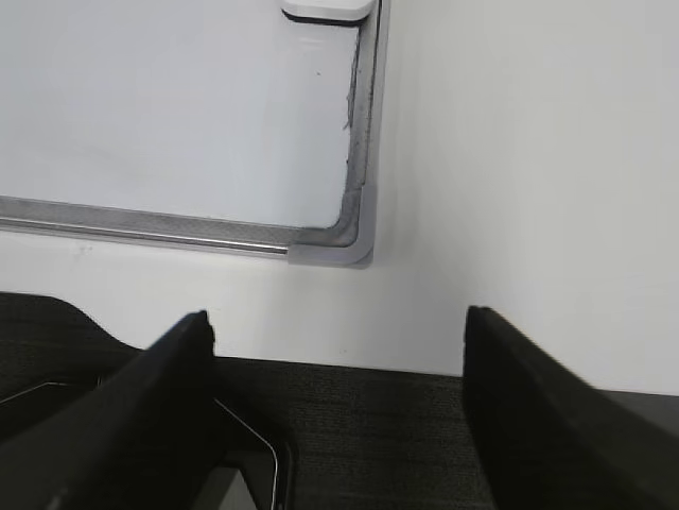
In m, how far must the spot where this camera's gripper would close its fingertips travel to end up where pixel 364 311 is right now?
0.173

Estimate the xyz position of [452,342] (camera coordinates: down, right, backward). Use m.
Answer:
(0.060, 0.062, -0.291)

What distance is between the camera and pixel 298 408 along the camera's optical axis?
0.871m

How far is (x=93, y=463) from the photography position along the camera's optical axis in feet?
0.214

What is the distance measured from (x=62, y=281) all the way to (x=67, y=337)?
686mm

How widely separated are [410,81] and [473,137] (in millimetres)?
53

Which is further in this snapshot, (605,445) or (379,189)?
(379,189)

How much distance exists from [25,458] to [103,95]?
28.9 centimetres

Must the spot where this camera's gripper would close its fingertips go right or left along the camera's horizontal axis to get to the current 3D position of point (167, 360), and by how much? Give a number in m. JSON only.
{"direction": "left", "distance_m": 0.030}

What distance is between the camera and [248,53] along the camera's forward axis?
0.321 meters

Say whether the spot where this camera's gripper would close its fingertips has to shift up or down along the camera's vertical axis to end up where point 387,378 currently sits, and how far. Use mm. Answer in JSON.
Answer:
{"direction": "down", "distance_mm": 204}

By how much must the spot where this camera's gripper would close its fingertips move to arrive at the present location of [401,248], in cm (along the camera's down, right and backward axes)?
(-1.8, 3.6, -18.1)

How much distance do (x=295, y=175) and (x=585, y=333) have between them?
0.614 feet

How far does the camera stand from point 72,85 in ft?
1.028

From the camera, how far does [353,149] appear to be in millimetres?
309

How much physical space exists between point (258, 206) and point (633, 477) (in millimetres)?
257

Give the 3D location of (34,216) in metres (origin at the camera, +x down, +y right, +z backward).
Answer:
(-0.011, -0.172, -0.294)

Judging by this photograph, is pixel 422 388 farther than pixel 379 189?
Yes

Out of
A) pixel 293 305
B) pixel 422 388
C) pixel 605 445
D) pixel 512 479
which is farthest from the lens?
pixel 422 388

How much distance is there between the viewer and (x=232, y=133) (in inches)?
12.20

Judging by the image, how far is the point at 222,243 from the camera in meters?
0.294

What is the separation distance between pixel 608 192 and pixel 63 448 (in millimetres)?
317

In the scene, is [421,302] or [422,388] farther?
[422,388]

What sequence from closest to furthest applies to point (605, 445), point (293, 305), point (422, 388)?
point (605, 445)
point (293, 305)
point (422, 388)

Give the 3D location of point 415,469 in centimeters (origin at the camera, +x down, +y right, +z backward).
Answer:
(40.8, 12.8, -91.6)

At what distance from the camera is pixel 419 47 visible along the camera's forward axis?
1.083ft

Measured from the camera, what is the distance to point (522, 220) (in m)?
0.308
